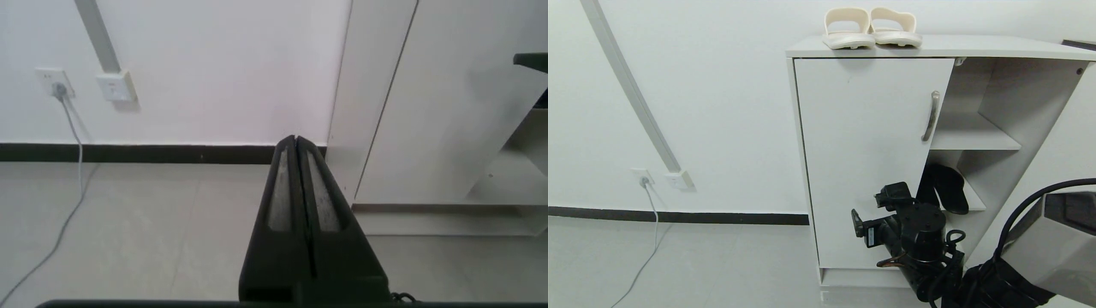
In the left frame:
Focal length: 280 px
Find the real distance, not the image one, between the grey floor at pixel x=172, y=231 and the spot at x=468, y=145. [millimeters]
They're about 751 millimeters apart.
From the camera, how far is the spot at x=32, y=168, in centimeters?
Looks like 90.7 centimeters.
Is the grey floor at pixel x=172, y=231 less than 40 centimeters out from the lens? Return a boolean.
false
